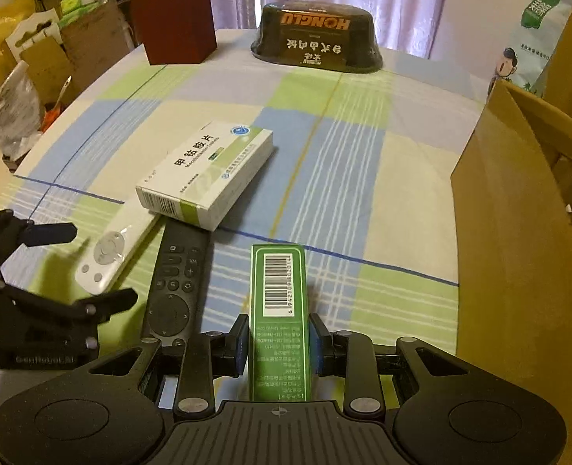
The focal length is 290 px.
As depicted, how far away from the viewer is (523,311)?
112mm

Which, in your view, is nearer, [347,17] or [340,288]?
[340,288]

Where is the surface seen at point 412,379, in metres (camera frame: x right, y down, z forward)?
(0.034, 0.039, 0.067)

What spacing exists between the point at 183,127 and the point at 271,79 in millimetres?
143

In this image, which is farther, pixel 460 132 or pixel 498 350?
pixel 460 132

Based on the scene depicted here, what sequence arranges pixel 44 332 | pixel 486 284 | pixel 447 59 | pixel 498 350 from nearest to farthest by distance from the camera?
pixel 44 332, pixel 498 350, pixel 486 284, pixel 447 59

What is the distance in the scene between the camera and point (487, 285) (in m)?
0.162

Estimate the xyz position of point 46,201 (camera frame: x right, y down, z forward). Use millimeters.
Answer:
(-281, -42, 261)

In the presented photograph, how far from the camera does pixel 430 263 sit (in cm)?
22.2

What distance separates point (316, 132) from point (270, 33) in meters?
0.209

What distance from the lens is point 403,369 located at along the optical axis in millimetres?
76

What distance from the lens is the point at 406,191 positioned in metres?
0.263

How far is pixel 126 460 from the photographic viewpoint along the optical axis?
0.110 ft

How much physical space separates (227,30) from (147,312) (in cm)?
56.9

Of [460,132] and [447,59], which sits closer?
[460,132]

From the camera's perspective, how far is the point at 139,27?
1.139 ft

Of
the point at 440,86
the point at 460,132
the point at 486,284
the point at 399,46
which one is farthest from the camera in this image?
the point at 399,46

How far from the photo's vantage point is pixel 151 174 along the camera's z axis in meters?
0.217

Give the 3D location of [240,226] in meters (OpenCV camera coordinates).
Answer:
(-0.038, -0.005, 0.240)

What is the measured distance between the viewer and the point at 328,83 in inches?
14.30

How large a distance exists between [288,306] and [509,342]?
12.4cm

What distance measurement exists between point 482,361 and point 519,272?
2.37 inches

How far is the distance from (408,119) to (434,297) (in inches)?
8.99
